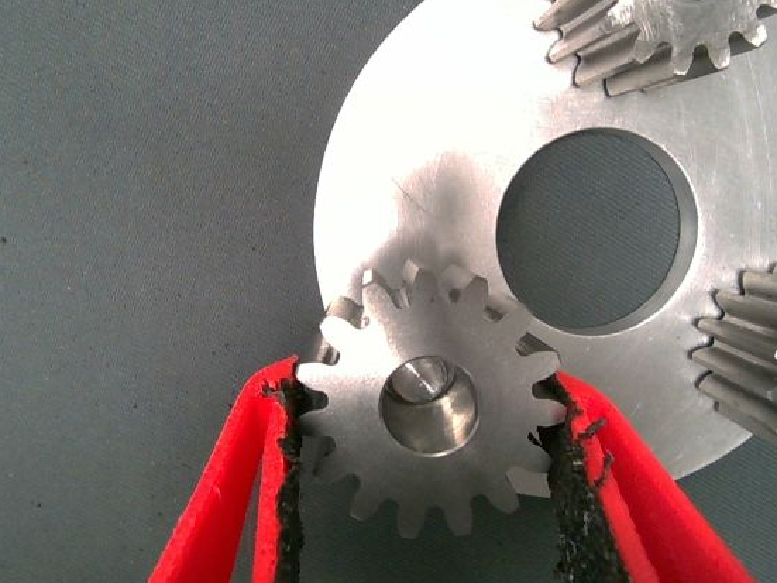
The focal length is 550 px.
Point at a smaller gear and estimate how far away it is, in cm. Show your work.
Pixel: (432, 407)
Endpoints: (422, 267), (438, 506)
Apparent span = sqrt((438 - 422)**2 + (506 - 267)**2) = 240 px
True span ~ 3.7 cm
Distance from the camera = focal length * true span / apparent span = 550 * 3.7 / 240 = 8.5 cm
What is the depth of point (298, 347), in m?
0.142
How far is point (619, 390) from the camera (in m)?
0.141
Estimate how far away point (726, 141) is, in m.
0.135
